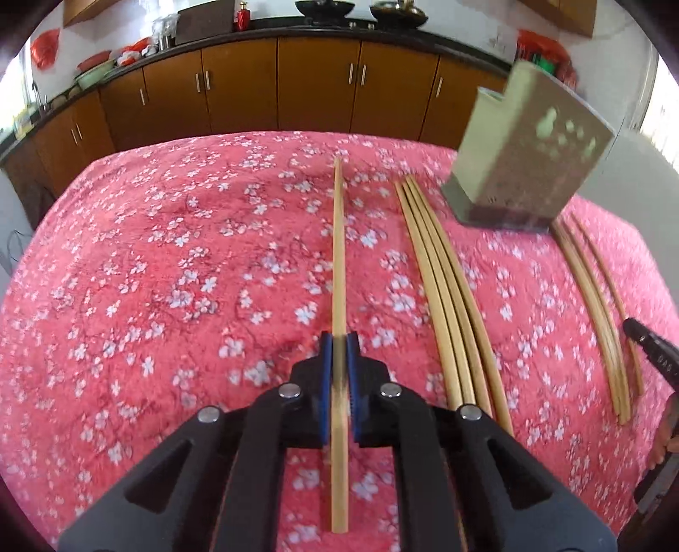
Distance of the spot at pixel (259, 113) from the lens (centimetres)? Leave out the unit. 109.9
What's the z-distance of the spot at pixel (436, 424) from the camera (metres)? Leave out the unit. 0.068
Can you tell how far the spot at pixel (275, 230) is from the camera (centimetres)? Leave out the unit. 16.9
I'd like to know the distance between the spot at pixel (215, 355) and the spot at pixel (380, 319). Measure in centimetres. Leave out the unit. 8.9
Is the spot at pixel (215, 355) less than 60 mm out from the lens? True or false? false
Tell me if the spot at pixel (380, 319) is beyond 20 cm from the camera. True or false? false
